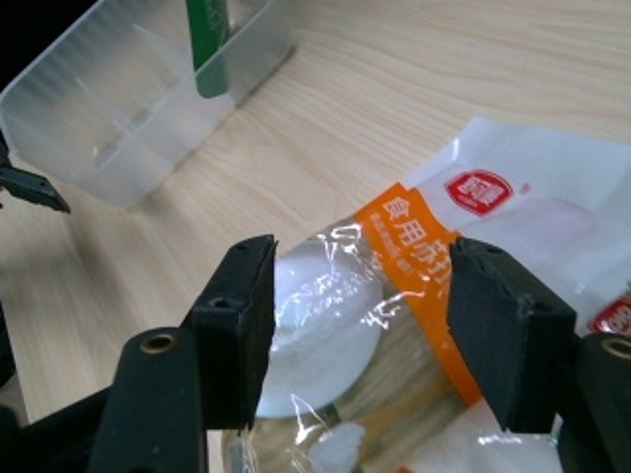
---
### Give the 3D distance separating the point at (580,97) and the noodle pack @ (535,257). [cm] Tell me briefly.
Roughly 14.2 cm in a straight line.

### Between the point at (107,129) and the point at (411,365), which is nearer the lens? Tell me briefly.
The point at (411,365), it seems.

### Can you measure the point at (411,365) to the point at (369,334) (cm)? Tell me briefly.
They're about 2.7 cm apart.

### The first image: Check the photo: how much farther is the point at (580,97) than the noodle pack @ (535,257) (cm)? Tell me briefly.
That's about 9.0 cm.

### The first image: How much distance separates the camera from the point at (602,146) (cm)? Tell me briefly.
It's roughly 15.3 cm from the lens.

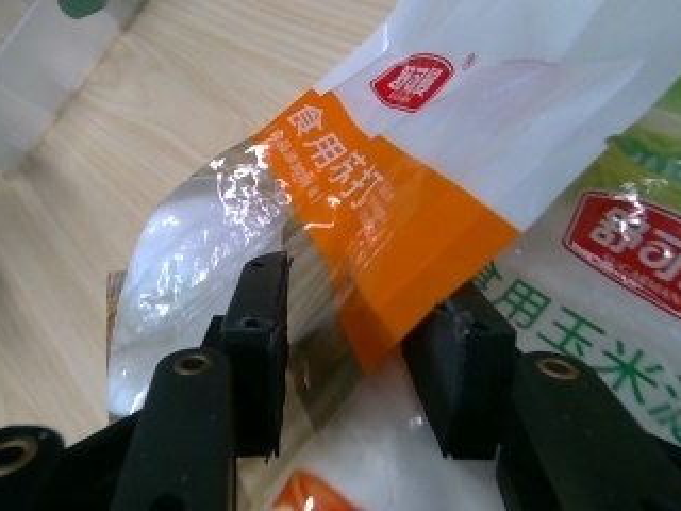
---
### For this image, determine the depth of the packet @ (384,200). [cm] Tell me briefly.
That's 11.8 cm.

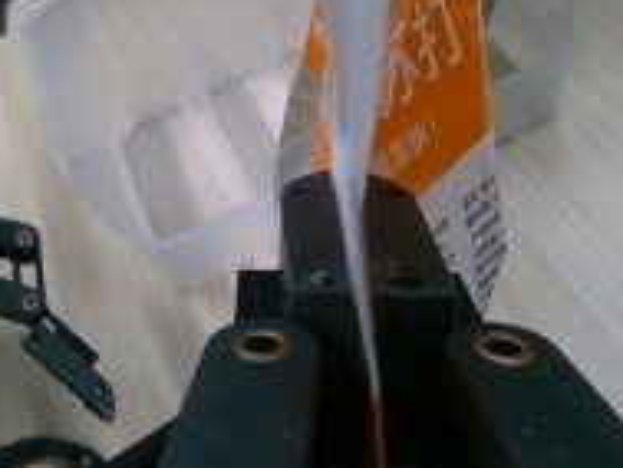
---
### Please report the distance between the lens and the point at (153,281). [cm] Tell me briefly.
Looks like 34.8 cm.

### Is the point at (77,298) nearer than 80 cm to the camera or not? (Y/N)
Y

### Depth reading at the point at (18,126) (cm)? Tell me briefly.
Around 43.0 cm.

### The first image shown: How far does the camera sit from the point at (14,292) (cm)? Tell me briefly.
That's 38.5 cm.

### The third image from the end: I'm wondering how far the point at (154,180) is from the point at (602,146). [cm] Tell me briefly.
Roughly 31.6 cm in a straight line.

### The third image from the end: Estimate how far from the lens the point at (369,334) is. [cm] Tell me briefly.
17.0 cm.

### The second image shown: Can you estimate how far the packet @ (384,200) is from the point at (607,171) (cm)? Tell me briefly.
My estimate is 5.2 cm.

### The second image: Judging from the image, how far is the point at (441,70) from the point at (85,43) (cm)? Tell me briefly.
Just about 25.4 cm.

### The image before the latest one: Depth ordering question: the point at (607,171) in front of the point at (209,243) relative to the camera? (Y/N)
Y

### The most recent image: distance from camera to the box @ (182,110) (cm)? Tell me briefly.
40.9 cm.

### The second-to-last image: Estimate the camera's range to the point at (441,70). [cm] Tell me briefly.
The point at (441,70) sits about 15.0 cm away.

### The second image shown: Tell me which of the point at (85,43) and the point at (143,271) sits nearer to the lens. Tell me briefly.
The nearer one is the point at (143,271).

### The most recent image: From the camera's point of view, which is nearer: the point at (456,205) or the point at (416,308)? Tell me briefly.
The nearer one is the point at (416,308).

